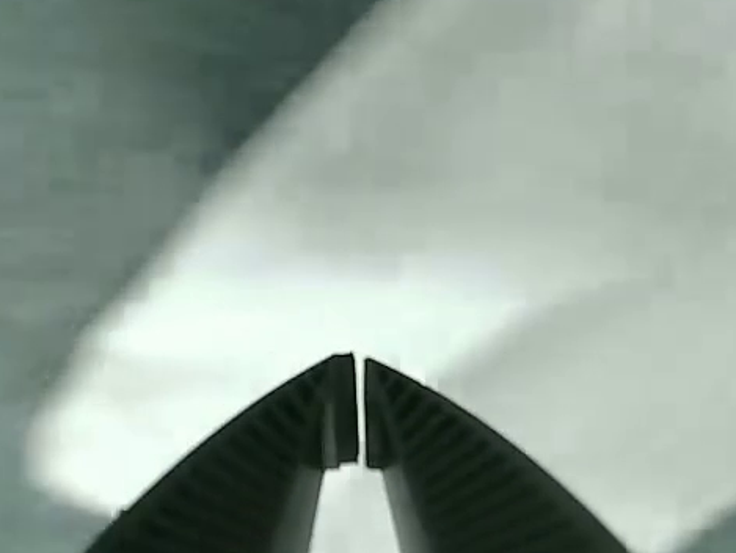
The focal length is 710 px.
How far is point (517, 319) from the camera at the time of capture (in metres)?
0.156

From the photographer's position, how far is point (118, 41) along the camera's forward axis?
5.82 inches

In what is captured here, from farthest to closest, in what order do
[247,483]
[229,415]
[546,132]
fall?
[229,415], [546,132], [247,483]

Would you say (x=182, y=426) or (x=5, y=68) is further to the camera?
(x=182, y=426)

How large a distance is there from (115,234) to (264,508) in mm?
89

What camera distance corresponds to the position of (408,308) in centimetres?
15.8

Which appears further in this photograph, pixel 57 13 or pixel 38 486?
pixel 38 486

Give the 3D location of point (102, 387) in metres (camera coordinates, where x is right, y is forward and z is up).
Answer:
(-0.064, 0.175, -0.026)

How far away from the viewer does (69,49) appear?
0.492ft

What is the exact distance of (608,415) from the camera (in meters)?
0.161

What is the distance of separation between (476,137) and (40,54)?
0.305 ft

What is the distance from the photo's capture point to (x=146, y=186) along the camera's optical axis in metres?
0.157

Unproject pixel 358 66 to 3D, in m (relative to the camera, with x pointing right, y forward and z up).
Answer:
(-0.002, 0.142, 0.042)

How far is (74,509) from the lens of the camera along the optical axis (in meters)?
0.188

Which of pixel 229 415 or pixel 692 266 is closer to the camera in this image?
pixel 692 266

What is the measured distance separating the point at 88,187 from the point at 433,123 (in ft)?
0.254

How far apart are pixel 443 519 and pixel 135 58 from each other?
111 millimetres

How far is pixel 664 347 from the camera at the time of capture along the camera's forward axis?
153 mm

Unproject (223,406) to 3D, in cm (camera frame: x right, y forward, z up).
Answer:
(-3.4, 17.2, -3.1)

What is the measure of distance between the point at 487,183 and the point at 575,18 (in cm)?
3.6

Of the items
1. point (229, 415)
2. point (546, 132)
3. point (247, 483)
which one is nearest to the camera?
point (247, 483)

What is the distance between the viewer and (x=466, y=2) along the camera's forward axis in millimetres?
136

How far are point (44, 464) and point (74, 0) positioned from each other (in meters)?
0.112
